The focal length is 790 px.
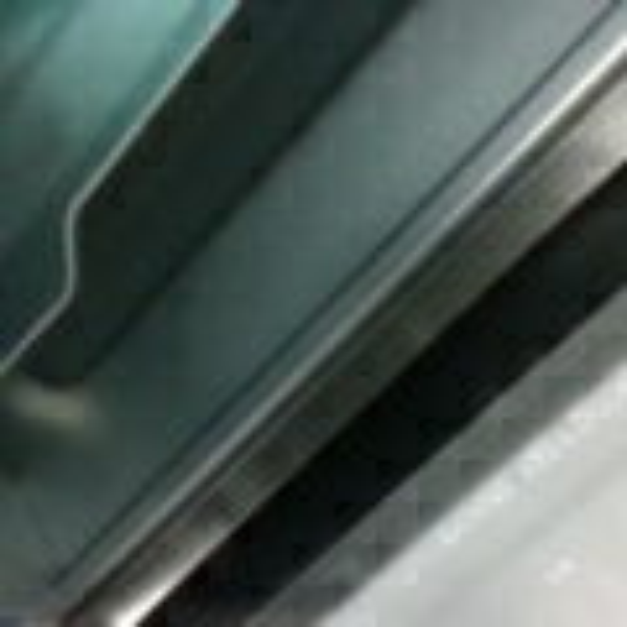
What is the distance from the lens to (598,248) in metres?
0.151

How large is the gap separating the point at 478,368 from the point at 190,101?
3.84 inches

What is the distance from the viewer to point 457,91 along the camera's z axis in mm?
161

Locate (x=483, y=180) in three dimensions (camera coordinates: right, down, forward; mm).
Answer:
(28, -31, 155)

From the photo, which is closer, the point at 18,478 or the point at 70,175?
the point at 70,175

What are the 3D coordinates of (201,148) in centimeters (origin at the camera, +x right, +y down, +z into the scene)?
(-3.3, -4.6, 19.2)

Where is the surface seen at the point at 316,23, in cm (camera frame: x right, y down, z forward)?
(-0.5, -7.1, 18.0)

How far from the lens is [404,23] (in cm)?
16.9

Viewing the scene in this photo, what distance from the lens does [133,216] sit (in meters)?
0.200

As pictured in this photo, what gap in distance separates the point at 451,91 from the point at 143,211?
0.271ft

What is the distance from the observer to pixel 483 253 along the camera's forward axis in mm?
155

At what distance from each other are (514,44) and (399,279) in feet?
0.166

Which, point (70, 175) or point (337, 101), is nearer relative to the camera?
point (70, 175)

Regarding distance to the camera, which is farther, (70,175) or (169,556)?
(169,556)

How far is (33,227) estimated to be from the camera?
12.5cm

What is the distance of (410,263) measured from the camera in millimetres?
159

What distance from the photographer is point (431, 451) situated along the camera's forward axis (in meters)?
0.162

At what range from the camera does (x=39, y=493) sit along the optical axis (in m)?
0.202

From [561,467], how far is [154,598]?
0.097 meters

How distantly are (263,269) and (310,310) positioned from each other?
0.054 ft

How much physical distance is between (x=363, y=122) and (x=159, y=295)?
0.065 meters
